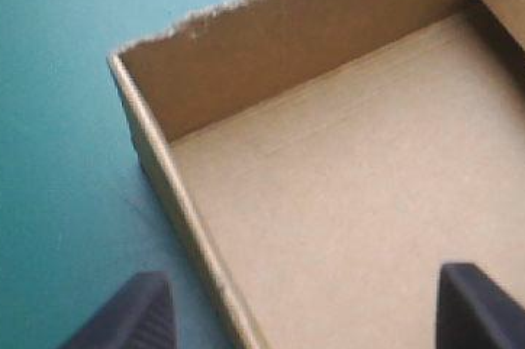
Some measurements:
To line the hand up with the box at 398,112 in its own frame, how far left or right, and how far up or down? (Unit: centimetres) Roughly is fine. right by 6 centimeters and down by 7 centimeters
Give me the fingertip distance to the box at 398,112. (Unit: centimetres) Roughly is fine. 31 centimeters
